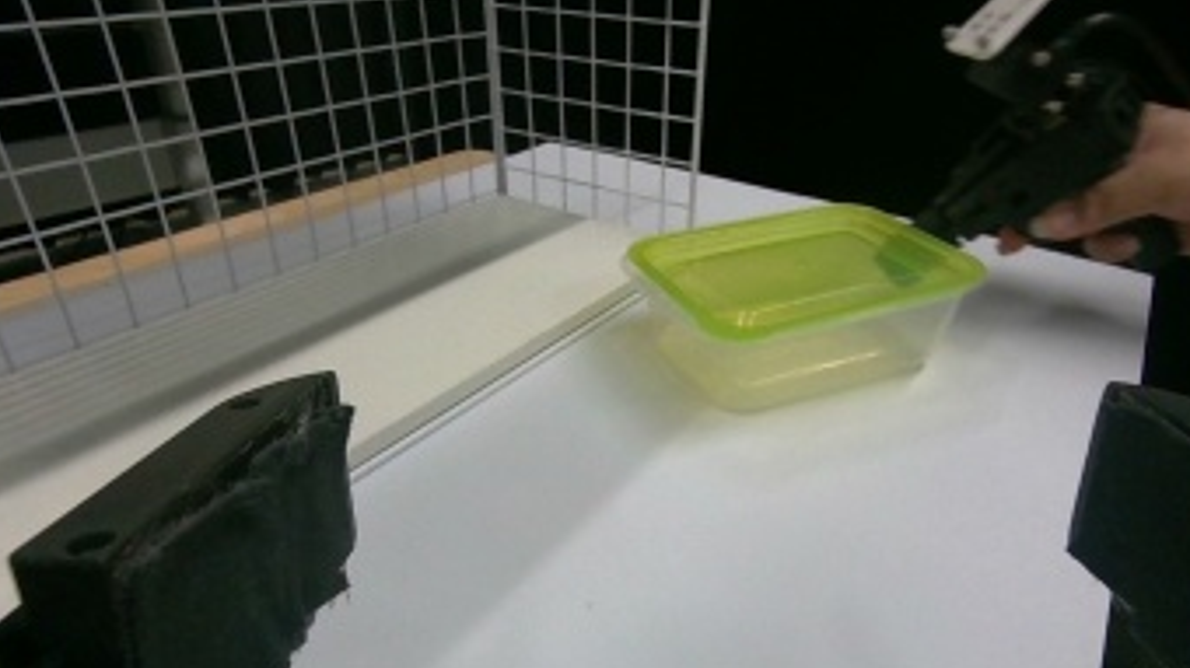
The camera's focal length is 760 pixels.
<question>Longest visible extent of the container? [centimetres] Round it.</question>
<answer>16</answer>
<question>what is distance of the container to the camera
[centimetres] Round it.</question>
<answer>33</answer>
